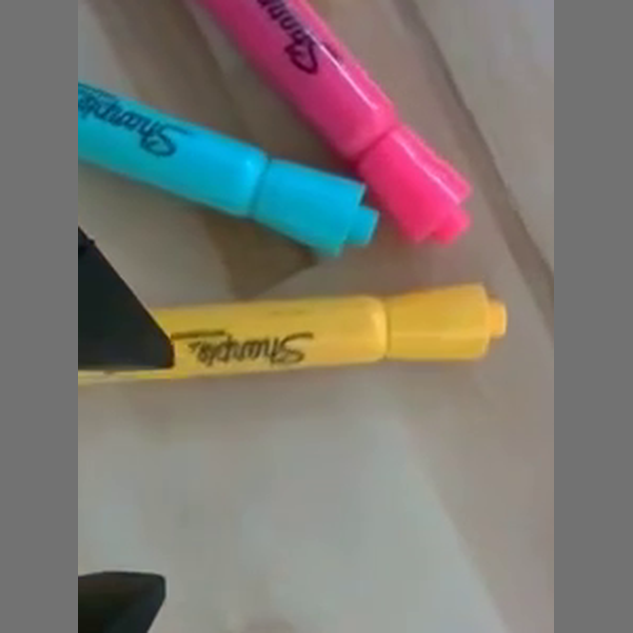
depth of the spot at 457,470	17.6 centimeters
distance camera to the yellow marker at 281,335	16.1 centimeters
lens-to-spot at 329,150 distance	17.5 centimeters
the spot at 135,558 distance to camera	17.6 centimeters
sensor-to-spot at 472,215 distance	17.5 centimeters
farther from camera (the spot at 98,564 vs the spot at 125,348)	the spot at 98,564
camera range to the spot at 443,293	16.6 centimeters
